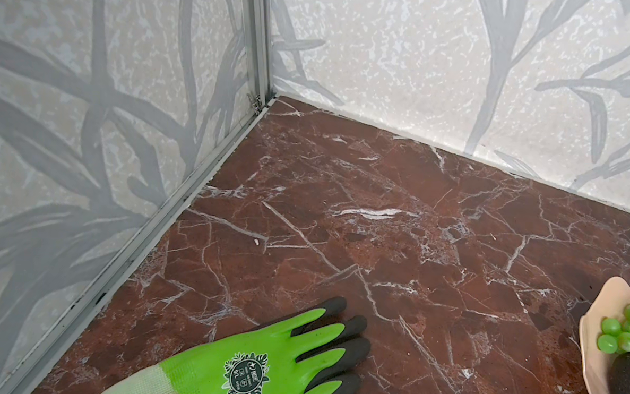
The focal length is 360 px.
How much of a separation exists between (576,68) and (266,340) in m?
0.552

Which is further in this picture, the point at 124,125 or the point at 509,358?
the point at 124,125

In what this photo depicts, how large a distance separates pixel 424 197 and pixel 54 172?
0.424 meters

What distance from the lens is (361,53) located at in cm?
60.6

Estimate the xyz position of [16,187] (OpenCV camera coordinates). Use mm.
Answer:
(-248, -4, 368)

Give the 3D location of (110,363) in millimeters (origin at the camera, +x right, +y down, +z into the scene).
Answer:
(-179, 143, 356)

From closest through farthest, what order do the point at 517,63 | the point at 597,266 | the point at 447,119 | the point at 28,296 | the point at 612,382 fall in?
the point at 612,382
the point at 28,296
the point at 597,266
the point at 517,63
the point at 447,119

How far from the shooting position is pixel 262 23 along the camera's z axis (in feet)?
2.000

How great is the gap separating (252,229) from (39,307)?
0.214 meters

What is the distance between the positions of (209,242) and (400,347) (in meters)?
0.249

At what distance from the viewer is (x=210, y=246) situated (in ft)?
1.467

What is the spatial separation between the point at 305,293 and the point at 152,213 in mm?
254

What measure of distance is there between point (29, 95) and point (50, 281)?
6.74 inches

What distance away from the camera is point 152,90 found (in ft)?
1.592

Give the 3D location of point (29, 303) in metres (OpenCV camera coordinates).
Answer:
(-0.269, 0.100, 0.403)

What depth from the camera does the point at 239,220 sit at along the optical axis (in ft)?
1.559

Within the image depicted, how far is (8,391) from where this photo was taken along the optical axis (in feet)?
1.253

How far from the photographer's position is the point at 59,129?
392 mm

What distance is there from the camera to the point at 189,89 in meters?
0.550

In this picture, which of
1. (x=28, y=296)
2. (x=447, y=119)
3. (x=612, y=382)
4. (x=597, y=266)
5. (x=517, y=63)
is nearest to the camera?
(x=612, y=382)

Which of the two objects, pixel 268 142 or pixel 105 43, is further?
pixel 268 142

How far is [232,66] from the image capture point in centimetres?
63.0

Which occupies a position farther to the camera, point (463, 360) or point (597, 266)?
point (597, 266)
